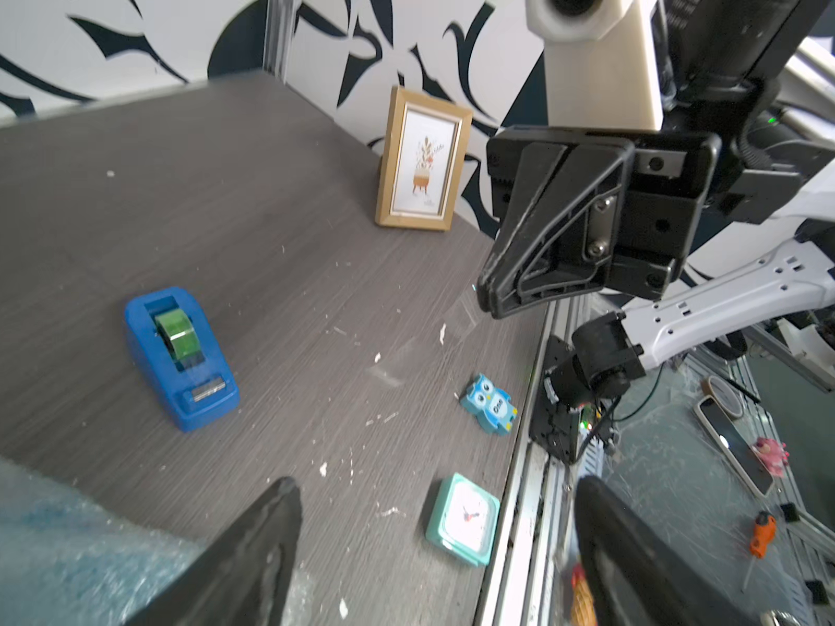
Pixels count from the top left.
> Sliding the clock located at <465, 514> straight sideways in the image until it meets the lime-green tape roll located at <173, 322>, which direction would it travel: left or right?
left
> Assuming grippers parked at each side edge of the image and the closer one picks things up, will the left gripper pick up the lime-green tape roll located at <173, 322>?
yes
